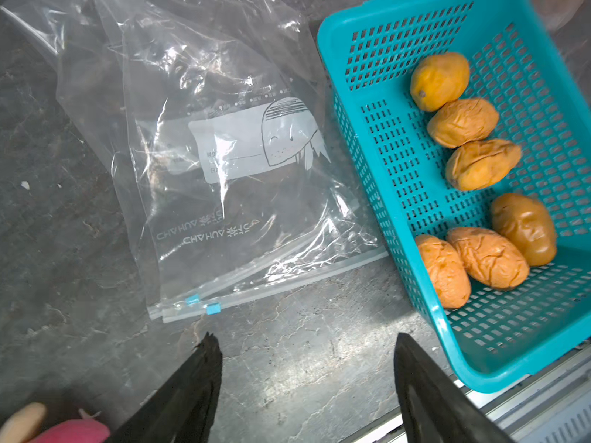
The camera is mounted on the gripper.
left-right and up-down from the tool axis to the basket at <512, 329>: Right 0.196 m / down 0.115 m.
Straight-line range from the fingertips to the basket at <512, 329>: 0.249 m.
